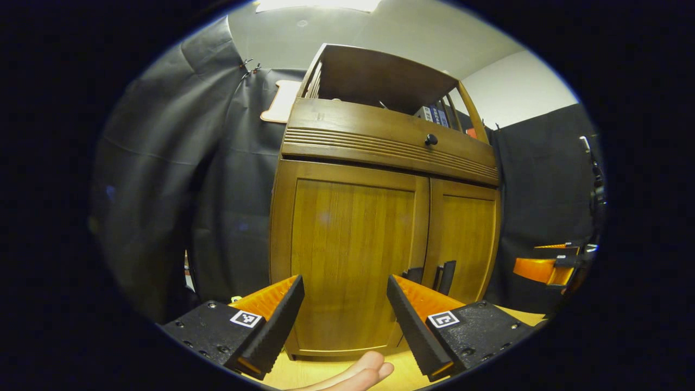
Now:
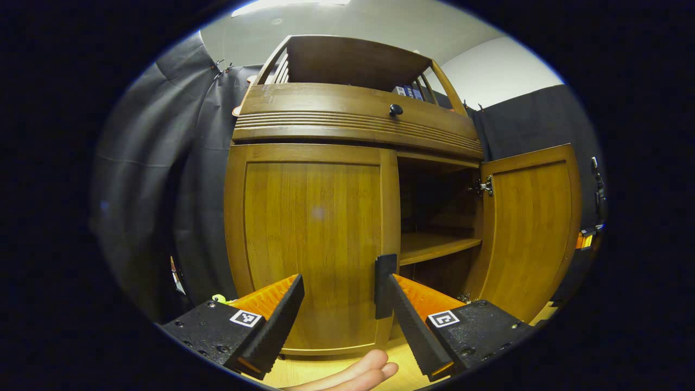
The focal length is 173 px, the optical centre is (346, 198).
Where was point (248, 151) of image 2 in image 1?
[299, 167]
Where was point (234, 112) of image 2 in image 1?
[263, 116]
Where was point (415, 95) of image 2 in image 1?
[440, 116]
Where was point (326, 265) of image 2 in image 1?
[361, 276]
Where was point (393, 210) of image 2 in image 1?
[422, 230]
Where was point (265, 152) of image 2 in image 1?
[315, 170]
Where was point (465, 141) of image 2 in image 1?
[485, 169]
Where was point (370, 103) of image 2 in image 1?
[408, 131]
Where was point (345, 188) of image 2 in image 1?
[385, 210]
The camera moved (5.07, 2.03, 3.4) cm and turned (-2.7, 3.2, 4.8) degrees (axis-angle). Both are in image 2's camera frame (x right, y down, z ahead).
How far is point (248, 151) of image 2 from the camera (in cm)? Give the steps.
Same point in image 1: (299, 167)
Lens distortion: too large to triangulate
Depth ≈ 21.6 cm
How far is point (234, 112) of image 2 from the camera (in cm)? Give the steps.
Same point in image 1: (263, 116)
Lens distortion: too large to triangulate
Depth ≈ 54.8 cm
